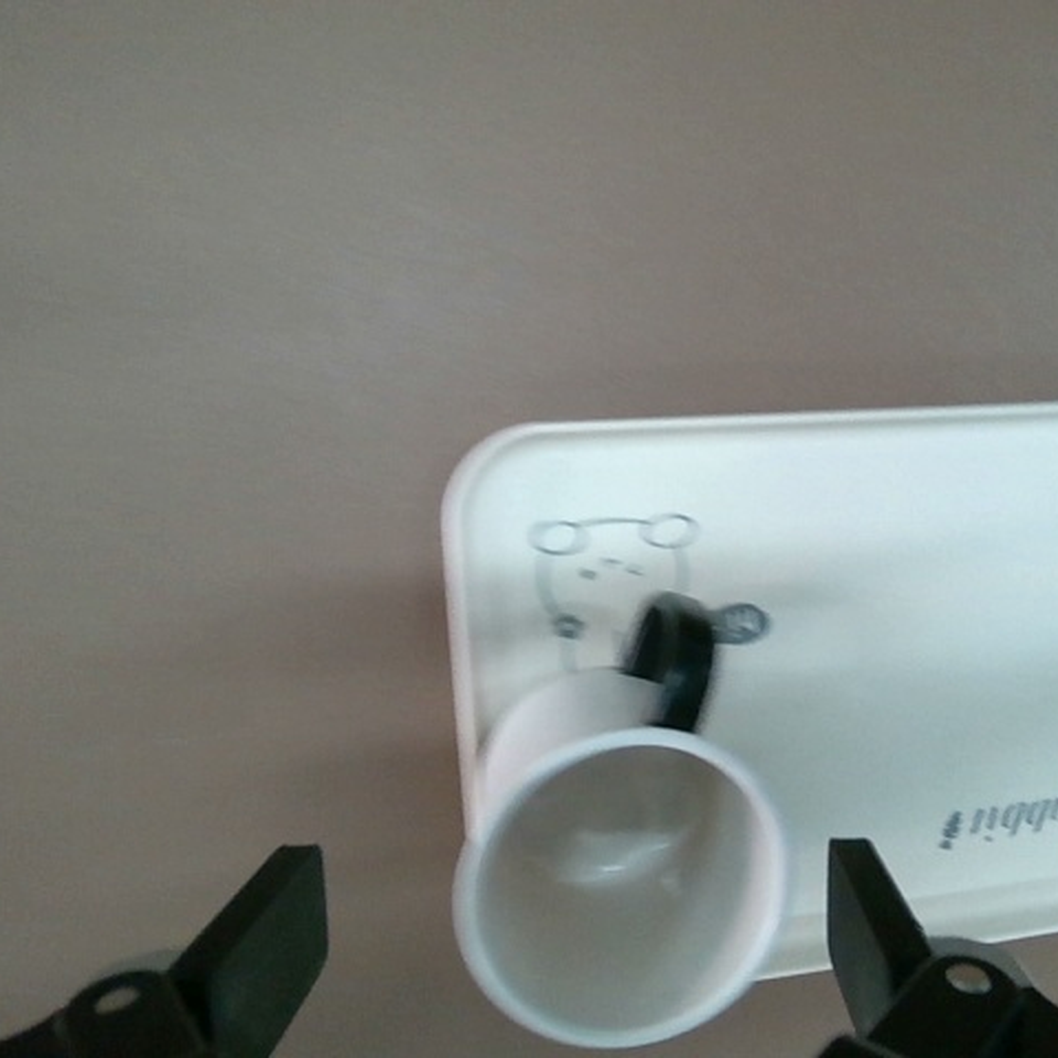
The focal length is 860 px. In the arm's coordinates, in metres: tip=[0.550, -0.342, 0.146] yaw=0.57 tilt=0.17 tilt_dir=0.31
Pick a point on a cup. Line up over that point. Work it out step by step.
Cup: pixel (618, 884)
Spot straight below the gripper: (537, 653)
Error right in the picture ≈ 0.026 m
Error up in the picture ≈ -0.083 m
Picture right, in the arm's axes = (cos(yaw), sin(yaw)) = (cos(0.57), sin(0.57)) = (0.842, 0.540)
Picture up, in the arm's axes = (-sin(yaw), cos(yaw)) = (-0.540, 0.842)
Move = error right × picture right + error up × picture up = 0.026 × (0.842, 0.540) + (-0.083) × (-0.540, 0.842) = (0.067, -0.056) m
Target = tip + move = (0.550, -0.342) + (0.067, -0.056) = (0.617, -0.398) m
Length of the move = √(0.067² + (-0.056)²) = 0.087 m
Lined up before the move (within 0.02 m)? 0.087 ≥ 0.02, so no
